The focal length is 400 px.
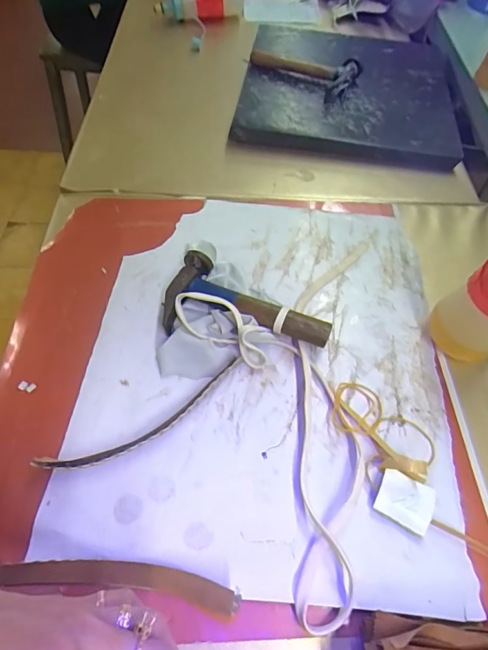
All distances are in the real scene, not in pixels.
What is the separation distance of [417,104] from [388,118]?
0.072 meters

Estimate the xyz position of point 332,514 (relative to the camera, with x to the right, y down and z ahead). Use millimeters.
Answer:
(66, 141, 300)

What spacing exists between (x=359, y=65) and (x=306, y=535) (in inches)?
25.14

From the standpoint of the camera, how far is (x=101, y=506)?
300mm

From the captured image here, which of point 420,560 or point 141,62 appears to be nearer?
point 420,560

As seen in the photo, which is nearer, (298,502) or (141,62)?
(298,502)

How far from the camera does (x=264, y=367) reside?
0.368 metres

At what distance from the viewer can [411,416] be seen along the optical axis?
13.97 inches

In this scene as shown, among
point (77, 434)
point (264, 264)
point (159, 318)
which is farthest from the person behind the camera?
point (264, 264)

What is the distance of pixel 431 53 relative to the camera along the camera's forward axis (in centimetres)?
66.2

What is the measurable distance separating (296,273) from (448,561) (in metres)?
0.282

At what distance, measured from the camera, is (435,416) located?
35.4 centimetres

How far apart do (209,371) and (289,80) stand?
478 mm

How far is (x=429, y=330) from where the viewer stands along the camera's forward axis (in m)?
0.396

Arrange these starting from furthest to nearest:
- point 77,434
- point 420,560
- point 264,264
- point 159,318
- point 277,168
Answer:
1. point 277,168
2. point 264,264
3. point 159,318
4. point 77,434
5. point 420,560

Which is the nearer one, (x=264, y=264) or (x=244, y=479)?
(x=244, y=479)

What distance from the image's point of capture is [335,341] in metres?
0.390

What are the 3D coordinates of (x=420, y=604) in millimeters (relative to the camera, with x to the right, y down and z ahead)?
(122, 194, 279)

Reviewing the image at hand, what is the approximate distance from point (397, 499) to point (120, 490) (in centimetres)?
21.3

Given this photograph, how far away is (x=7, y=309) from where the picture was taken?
1196mm

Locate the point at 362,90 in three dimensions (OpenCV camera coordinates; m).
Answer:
(0.175, -0.347, 0.594)

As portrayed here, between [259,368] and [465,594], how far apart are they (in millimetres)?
224

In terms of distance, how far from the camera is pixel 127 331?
1.254ft
